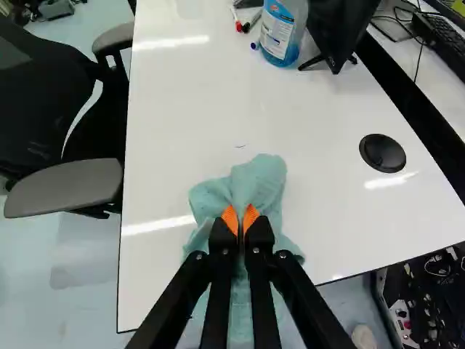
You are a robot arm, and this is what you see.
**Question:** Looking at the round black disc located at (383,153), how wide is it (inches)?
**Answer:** Approximately 3.5 inches

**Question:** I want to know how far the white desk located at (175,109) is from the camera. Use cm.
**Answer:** Approximately 37.5 centimeters

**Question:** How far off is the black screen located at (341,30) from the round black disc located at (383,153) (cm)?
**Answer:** Approximately 24.8 centimeters

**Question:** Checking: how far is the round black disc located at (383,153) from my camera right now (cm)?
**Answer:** Approximately 33.1 centimeters

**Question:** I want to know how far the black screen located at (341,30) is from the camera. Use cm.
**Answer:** Approximately 32.3 centimeters

